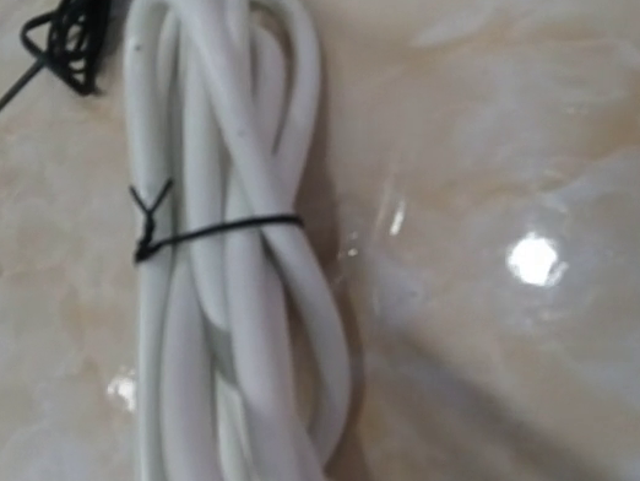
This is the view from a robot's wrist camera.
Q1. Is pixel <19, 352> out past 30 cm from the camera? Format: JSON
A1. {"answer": false}

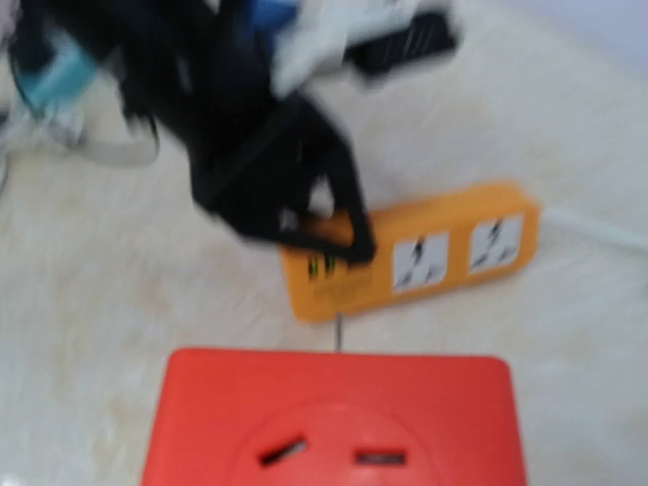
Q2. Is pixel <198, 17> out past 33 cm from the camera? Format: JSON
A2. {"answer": false}

